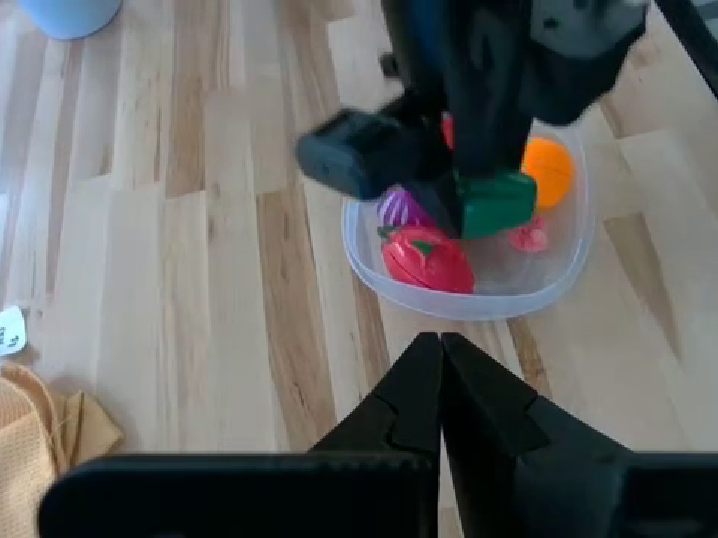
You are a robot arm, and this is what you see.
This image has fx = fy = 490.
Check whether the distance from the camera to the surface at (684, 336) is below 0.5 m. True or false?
true
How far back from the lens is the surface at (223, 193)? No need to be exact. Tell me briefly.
Roughly 0.43 m from the viewpoint.
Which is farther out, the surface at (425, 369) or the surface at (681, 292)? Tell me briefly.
The surface at (681, 292) is the farther one.
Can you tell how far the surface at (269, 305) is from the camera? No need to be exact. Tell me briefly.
It's roughly 0.38 m from the lens.
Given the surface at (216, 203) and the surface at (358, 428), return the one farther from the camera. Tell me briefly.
The more distant is the surface at (216, 203).
